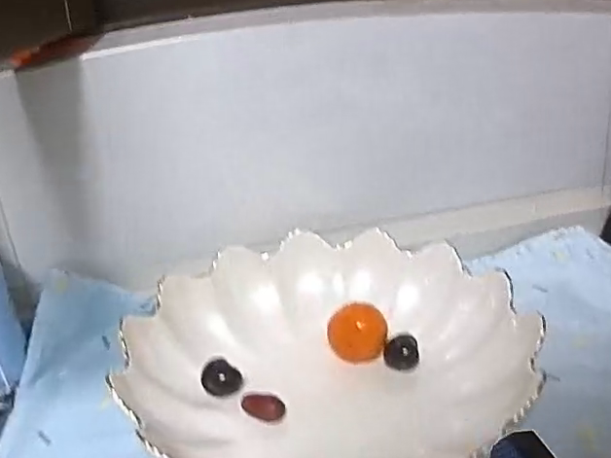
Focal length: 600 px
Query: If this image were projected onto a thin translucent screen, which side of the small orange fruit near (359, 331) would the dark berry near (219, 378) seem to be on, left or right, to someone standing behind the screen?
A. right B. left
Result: A. right
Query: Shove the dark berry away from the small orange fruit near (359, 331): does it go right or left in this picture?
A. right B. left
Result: B. left
